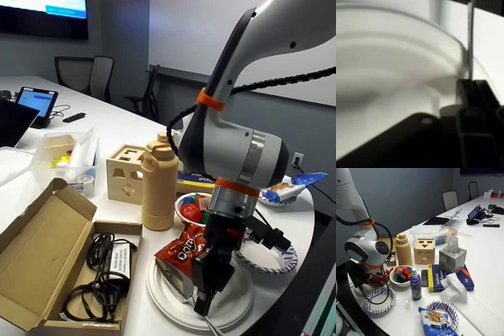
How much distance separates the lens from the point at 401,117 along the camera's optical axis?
0.186 m

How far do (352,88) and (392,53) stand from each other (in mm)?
30

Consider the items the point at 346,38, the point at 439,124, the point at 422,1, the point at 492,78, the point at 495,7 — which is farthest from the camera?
the point at 495,7

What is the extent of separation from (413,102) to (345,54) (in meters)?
0.054

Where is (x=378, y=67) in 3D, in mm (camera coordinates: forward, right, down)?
(170, -23, -9)

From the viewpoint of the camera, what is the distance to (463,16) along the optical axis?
207 mm

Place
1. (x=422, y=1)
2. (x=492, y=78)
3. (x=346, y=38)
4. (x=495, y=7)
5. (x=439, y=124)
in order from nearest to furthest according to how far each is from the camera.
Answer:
(x=439, y=124) < (x=346, y=38) < (x=422, y=1) < (x=492, y=78) < (x=495, y=7)

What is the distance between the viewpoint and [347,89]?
0.161 m

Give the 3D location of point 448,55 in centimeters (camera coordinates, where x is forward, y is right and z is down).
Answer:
(19.3, 1.8, -1.8)

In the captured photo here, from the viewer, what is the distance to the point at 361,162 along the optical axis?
3.85 inches

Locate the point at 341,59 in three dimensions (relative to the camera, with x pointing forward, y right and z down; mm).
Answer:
(156, -40, -13)

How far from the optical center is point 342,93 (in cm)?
16.1

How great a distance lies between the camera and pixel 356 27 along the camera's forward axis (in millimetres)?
155

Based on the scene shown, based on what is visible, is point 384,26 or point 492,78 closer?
point 384,26

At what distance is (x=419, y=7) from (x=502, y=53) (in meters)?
0.078

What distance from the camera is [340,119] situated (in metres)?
0.163

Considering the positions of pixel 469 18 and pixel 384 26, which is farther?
pixel 469 18

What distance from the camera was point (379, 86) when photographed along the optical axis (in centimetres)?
17.3

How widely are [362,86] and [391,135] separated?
61 mm

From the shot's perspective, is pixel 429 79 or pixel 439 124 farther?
pixel 429 79

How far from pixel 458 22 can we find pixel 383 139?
117mm

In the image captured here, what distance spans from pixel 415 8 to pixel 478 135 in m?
0.102

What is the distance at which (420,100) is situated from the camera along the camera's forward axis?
0.191m
